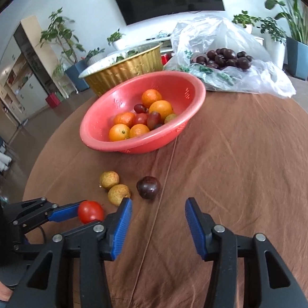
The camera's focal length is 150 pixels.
Query: the plum @ (148, 186), width
Result: 2.6 centimetres
Query: What's the depth of the plum @ (148, 186) in this frame?
Result: 15.0 centimetres
